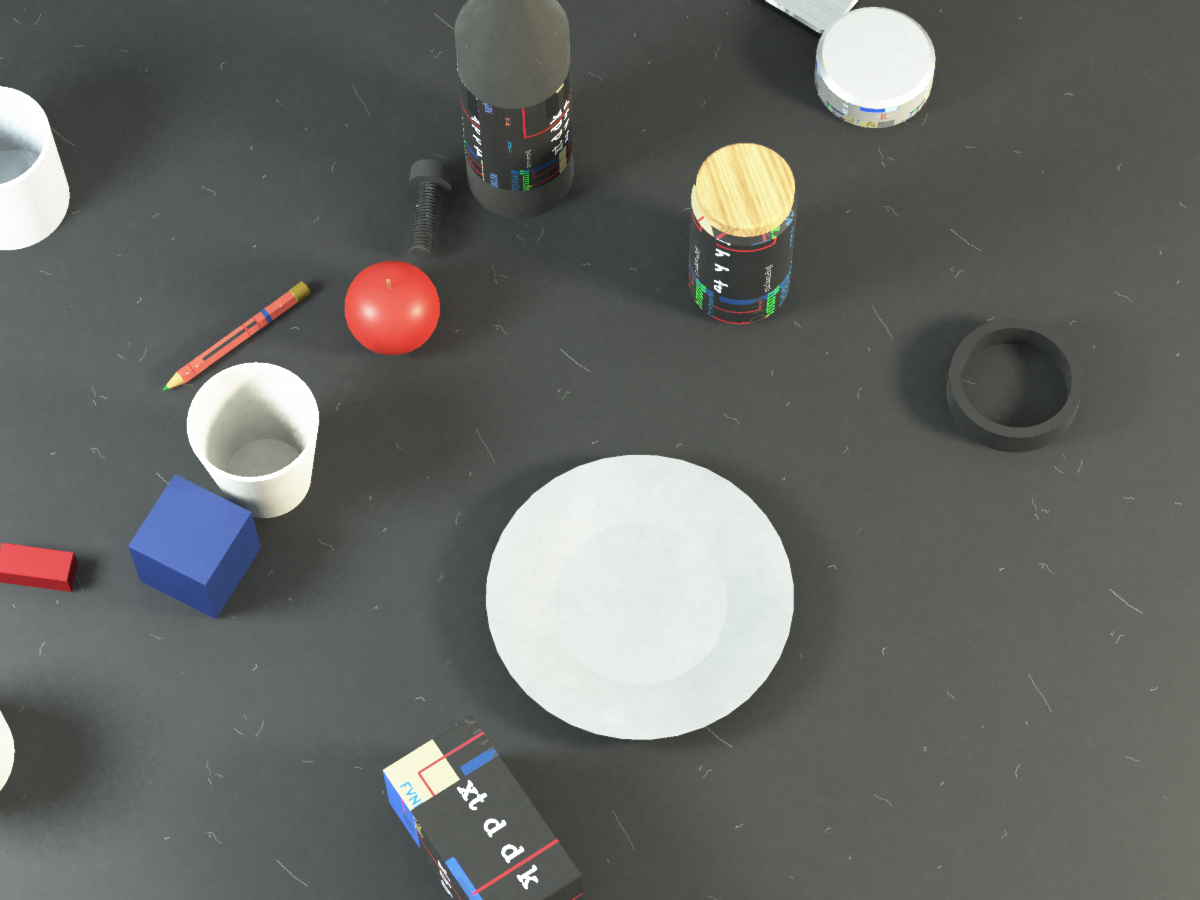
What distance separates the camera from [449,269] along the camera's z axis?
7.386 ft

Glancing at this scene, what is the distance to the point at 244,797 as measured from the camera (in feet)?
6.848

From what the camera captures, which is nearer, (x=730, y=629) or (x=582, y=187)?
(x=730, y=629)

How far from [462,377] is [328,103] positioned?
0.796ft

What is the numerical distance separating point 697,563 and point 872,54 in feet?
1.322

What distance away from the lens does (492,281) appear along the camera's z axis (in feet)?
7.372

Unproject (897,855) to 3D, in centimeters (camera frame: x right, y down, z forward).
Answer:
(19.2, 26.2, 206.7)

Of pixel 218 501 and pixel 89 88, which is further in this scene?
pixel 89 88

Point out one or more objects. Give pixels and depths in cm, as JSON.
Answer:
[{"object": "block", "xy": [37, 567], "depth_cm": 213.6}, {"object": "cup", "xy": [256, 436], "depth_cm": 218.8}]

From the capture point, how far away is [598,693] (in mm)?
2106

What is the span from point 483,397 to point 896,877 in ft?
1.439

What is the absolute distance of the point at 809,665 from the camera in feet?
6.966

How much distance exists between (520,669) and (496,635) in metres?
0.028

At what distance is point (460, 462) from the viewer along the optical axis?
218.8 cm

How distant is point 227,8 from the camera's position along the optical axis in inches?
92.29

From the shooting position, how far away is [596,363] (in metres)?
2.219

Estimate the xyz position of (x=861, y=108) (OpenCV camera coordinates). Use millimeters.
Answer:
(185, -242, 2271)
